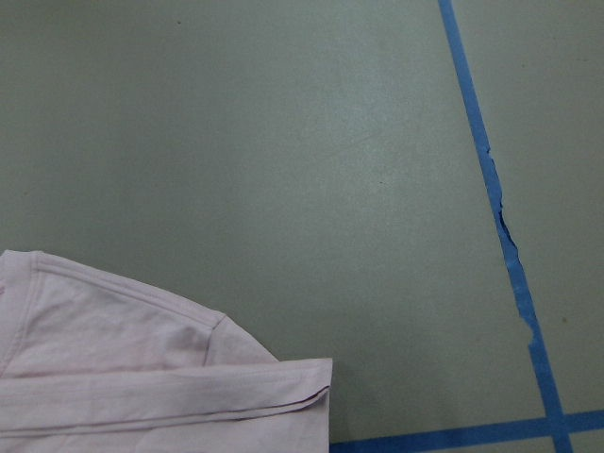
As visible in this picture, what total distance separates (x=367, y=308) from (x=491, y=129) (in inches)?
6.19

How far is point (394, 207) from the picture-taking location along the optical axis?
296mm

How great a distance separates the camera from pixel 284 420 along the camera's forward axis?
0.250 meters

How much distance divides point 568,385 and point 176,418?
23.0cm

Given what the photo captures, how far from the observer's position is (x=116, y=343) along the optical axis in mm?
271

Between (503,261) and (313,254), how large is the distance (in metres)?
0.122

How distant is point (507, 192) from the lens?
29.6 cm

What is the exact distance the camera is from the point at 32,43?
353mm

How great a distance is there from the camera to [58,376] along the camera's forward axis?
266mm

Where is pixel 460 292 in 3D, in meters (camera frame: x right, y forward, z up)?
(0.099, 0.275, -0.042)

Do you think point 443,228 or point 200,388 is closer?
point 200,388

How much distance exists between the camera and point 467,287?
0.906 feet

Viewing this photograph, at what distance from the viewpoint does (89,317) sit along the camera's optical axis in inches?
10.93

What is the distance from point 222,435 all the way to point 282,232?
0.128m

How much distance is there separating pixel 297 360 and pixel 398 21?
0.270 m

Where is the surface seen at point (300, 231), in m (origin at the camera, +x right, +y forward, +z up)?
(-0.002, 0.292, -0.004)

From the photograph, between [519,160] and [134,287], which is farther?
[519,160]

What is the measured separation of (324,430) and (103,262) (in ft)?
0.578

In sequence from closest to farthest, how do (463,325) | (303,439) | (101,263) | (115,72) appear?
(303,439)
(463,325)
(101,263)
(115,72)

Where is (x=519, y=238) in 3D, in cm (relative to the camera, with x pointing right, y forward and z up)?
(14.1, 28.5, -0.9)

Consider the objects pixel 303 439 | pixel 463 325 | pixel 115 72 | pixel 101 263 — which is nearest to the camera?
pixel 303 439

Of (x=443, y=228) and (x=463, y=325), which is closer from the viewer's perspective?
(x=463, y=325)

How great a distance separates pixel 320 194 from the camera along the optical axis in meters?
0.300
